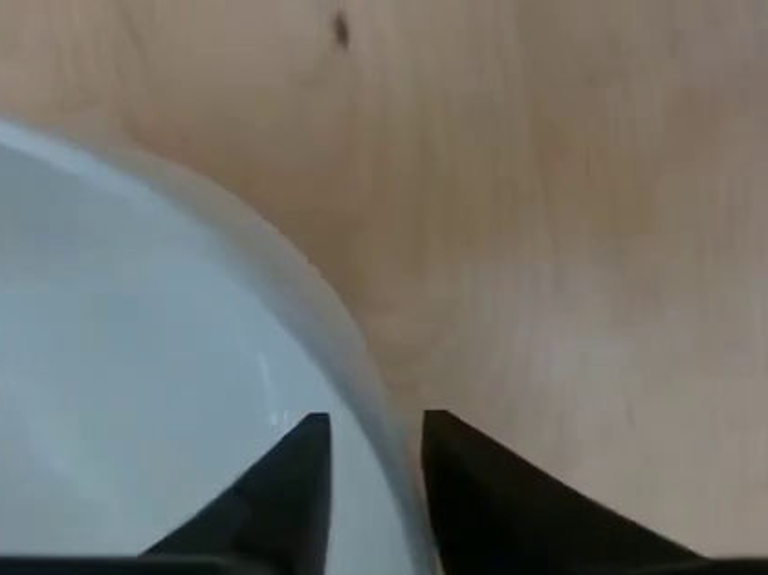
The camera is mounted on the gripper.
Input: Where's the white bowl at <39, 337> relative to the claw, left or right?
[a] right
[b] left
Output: b
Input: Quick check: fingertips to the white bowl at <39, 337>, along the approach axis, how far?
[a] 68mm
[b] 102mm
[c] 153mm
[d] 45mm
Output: d
